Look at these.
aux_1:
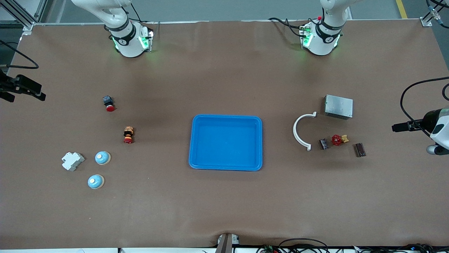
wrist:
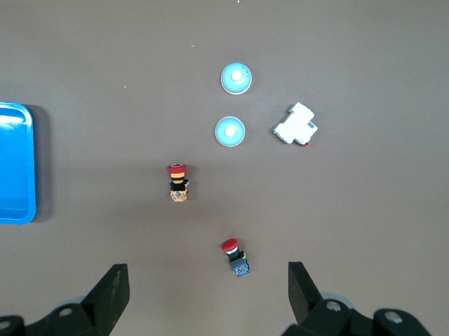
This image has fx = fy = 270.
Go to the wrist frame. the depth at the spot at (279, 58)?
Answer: approximately 55.9 centimeters
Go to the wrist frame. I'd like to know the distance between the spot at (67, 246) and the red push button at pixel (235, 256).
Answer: approximately 39.2 centimeters
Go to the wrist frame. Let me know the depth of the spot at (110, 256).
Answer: approximately 62.6 centimeters
